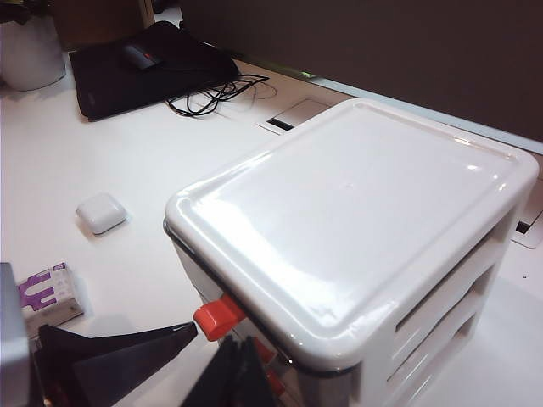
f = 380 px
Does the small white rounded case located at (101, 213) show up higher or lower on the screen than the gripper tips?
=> The small white rounded case located at (101, 213) is higher in the photo.
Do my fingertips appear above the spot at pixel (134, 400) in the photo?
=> Yes.
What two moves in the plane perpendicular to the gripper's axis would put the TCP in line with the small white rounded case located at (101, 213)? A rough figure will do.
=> It's 19 cm left and 16 cm down.
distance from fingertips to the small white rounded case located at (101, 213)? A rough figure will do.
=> It's 39 cm.
